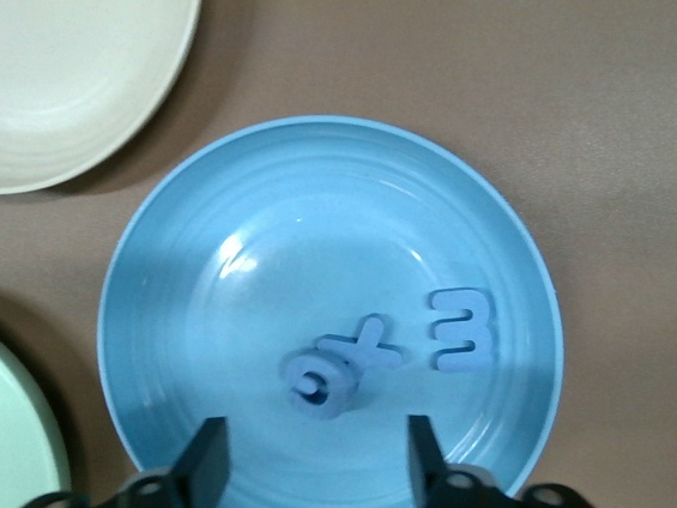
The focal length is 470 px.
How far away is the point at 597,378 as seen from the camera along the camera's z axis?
0.204 m

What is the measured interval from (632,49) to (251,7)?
0.167 meters

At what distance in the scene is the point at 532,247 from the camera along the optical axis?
180 mm

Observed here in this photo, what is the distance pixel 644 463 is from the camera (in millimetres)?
204

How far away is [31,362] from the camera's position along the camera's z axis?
244 millimetres

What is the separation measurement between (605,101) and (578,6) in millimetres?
41

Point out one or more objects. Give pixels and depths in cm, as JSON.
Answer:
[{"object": "blue plate", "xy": [203, 241], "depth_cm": 21.6}]

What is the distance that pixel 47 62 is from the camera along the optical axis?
230 mm

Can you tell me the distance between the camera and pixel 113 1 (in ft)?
0.727

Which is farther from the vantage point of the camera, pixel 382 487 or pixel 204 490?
pixel 382 487

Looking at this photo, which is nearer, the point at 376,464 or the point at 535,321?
the point at 535,321

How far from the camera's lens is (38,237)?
9.39 inches

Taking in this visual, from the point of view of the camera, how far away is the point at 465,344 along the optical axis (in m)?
0.208

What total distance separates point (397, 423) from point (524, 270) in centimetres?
9.1

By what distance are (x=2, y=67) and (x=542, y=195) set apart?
0.266 meters

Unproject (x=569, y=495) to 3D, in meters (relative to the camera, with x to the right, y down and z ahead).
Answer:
(0.052, 0.055, 0.101)

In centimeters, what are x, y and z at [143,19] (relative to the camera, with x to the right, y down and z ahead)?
(-9.1, -10.9, 21.8)
